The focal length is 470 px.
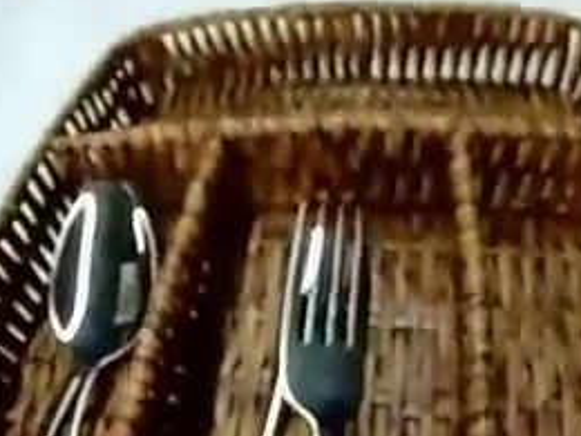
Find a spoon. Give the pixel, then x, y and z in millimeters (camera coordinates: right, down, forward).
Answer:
(97, 278), at (-64, 19, 148)

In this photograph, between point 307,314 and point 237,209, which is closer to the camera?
point 307,314

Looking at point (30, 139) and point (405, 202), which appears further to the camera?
point (30, 139)

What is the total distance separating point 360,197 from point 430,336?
0.190ft

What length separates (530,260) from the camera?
6.28 inches

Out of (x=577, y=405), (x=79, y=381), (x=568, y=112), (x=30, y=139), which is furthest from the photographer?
(x=30, y=139)

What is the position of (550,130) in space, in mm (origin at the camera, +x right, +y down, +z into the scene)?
(88, -32, 143)

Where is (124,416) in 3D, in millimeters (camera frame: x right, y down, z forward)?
(-41, 47, 103)

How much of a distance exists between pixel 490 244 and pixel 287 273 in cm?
7.7

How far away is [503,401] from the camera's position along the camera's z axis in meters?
0.128

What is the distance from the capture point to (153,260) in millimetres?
161

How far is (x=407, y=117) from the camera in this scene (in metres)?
0.154

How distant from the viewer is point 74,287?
150mm

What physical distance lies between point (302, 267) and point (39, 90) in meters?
0.286

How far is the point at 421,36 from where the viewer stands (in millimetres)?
220

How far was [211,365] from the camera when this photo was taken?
0.487ft

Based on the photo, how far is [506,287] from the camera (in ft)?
0.507

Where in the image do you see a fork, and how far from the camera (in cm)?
[320,327], 14.8 cm

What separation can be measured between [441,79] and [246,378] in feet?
0.588
